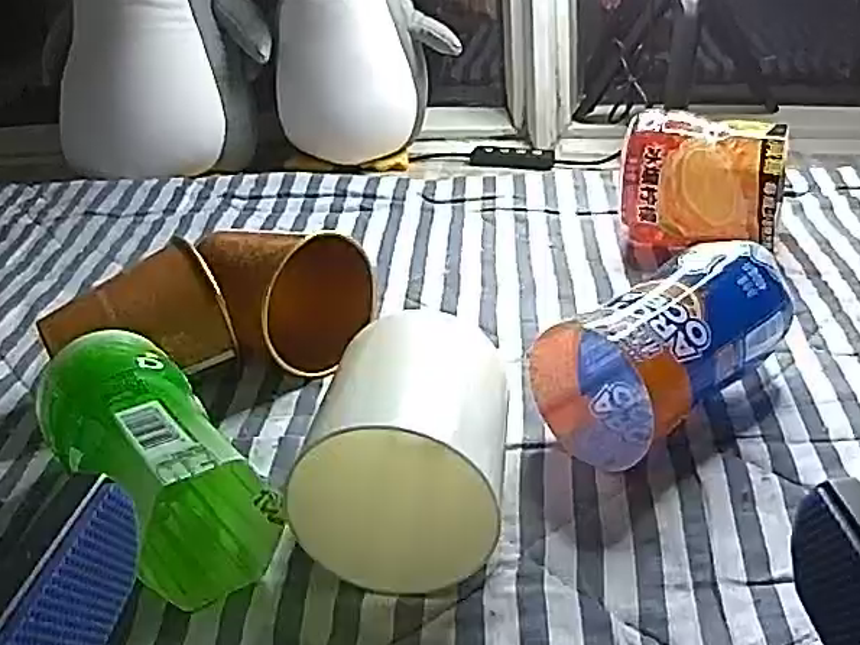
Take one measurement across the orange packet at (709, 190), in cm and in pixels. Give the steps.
Physical span ≈ 9.7 cm
Opposite edges: (620, 183), (780, 197)
Apparent span = √((780 − 620)² + (197 − 183)²) = 161 px
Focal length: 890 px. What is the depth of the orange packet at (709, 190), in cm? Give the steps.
Depth = focal length × physical span / apparent span = 890 × 9.7 / 161 = 53.6 cm
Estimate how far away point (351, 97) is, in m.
0.713
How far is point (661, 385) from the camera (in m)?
0.344
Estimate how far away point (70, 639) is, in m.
0.094
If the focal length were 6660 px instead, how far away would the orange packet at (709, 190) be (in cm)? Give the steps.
Depth = focal length × physical span / apparent span = 6660 × 9.7 / 161 = 401.3 cm
